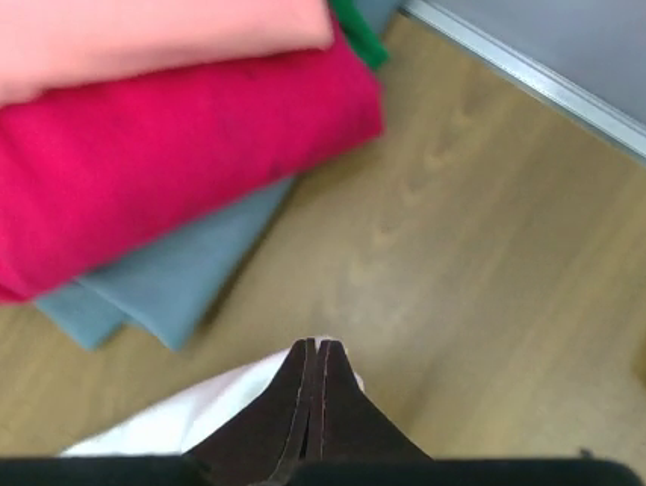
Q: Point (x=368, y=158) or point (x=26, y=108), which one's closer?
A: point (x=26, y=108)
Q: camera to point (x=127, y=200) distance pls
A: approximately 248 millimetres
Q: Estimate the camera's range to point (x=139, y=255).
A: approximately 285 millimetres
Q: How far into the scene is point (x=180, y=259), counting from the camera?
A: approximately 284 millimetres
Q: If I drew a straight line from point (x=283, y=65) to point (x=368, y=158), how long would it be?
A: approximately 82 millimetres
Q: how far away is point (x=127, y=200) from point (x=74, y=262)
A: approximately 38 millimetres
